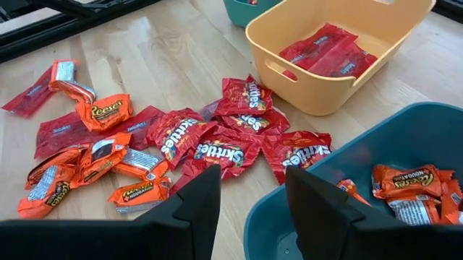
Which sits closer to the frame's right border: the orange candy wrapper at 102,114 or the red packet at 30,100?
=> the orange candy wrapper
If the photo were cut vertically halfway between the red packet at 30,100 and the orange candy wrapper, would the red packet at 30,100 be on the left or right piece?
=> left
